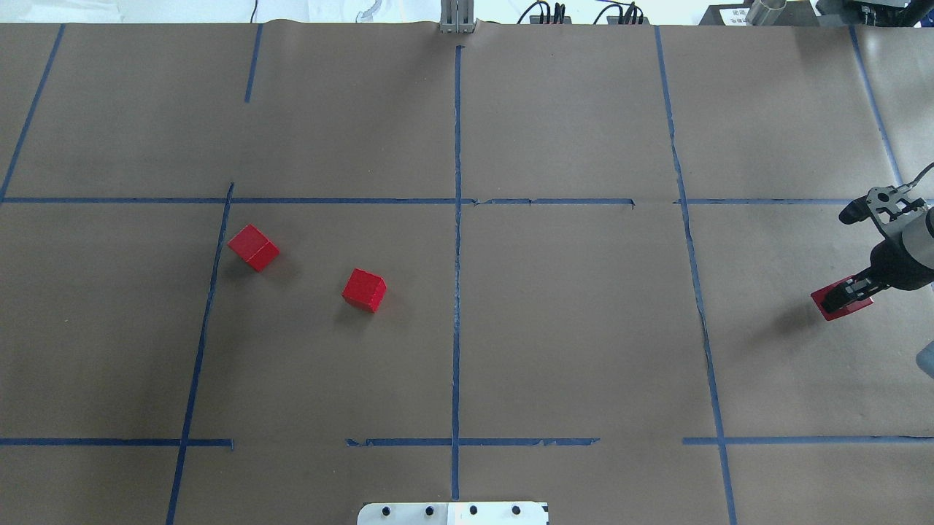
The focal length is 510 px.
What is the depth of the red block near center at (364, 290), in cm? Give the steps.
True size ~ 6.2 cm
Edge pixels: (347, 281), (382, 298)
Size in pixels = sqrt((382 - 347)**2 + (298 - 281)**2) = 39 px
Distance = focal length * true size / size in pixels = 510 * 6.2 / 39 = 81.1 cm
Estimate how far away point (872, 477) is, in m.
0.74
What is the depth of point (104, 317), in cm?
81.9
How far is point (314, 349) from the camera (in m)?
0.80
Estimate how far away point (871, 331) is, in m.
0.82
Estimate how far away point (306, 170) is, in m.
0.92
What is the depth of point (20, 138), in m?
0.93
